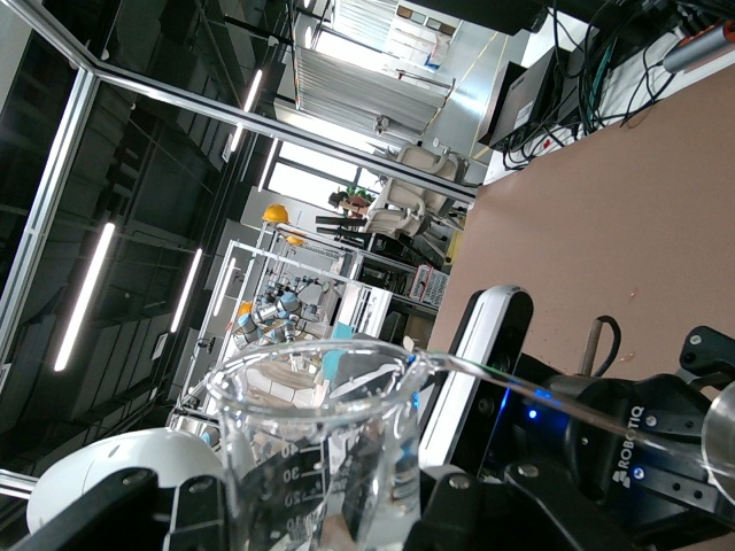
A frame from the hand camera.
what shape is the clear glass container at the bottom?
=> cylindrical, open round rim
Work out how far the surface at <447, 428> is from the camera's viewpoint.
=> about 24.9cm
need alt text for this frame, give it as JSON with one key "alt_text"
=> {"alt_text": "Sideways wrist-camera view of a clear graduated beaker at a Robotiq gripper, with a brown tabletop and a workshop behind."}
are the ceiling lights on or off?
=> on
